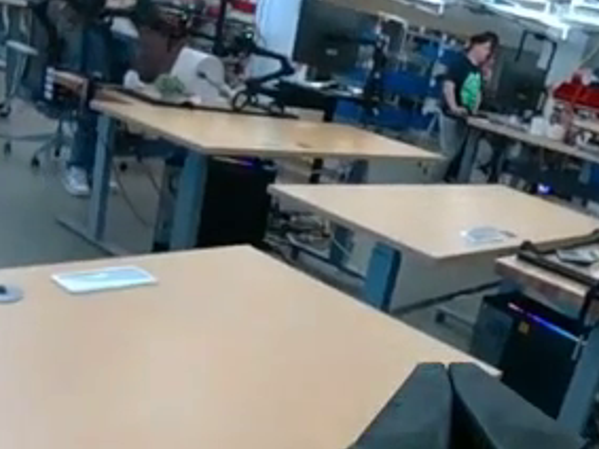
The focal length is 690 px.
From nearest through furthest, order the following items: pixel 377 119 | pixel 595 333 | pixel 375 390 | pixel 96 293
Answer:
pixel 375 390, pixel 96 293, pixel 595 333, pixel 377 119

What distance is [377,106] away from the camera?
5045 mm

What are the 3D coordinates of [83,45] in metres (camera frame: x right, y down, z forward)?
(-1.098, -0.918, 3.805)

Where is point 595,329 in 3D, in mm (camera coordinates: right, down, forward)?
(935, 329, 2045)

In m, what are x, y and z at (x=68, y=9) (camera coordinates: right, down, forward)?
(-1.227, -1.155, 4.000)

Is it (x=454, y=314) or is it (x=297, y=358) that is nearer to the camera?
(x=297, y=358)

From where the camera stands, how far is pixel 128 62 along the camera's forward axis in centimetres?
375.3

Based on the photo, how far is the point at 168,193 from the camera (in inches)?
142.82

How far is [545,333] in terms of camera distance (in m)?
2.272

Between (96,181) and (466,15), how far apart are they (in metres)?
3.379

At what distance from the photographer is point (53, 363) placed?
1.049m

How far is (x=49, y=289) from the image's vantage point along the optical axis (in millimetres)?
1301

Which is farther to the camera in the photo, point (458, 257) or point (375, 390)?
point (458, 257)

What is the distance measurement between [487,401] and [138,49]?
3873 mm

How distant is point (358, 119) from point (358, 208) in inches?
101.97

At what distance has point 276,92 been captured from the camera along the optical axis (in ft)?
13.690

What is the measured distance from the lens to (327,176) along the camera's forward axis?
3595 mm

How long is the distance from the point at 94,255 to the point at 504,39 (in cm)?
364.2

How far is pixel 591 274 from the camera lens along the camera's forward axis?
7.240 ft

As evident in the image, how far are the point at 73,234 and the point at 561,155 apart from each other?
325.7 cm

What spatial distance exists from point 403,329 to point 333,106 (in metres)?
3.265

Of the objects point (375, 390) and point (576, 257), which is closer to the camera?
point (375, 390)

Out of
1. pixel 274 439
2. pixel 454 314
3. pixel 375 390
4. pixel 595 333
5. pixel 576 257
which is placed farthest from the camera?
pixel 454 314
